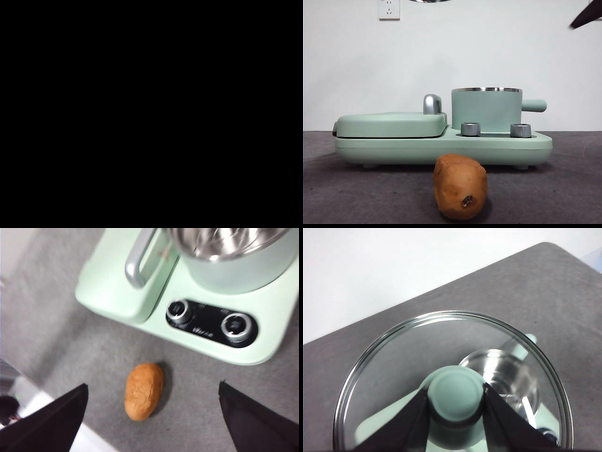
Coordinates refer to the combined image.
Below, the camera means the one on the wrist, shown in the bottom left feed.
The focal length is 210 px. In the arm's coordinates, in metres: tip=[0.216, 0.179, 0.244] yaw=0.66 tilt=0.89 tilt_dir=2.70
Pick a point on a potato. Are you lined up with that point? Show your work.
Potato: at (143, 391)
Spot straight below the gripper: (227, 413)
Offset right in the image ~ -0.109 m
Offset up in the image ~ 0.031 m
Image right, in the arm's axes = (cos(yaw), sin(yaw)) = (cos(0.66), sin(0.66)) = (0.790, 0.613)
Image up, in the arm's axes = (-sin(yaw), cos(yaw)) = (-0.613, 0.790)
Move = offset right * image right + offset up * image up = -0.109 * (0.790, 0.613) + 0.031 * (-0.613, 0.790) = (-0.105, -0.042) m
Target = tip + move = (0.216, 0.179) + (-0.105, -0.042) = (0.111, 0.137) m
Distance to move = sqrt((-0.105)**2 + (-0.042)**2) = 0.113 m
Lined up (within 0.02 m)? 0.113 >= 0.02, so no
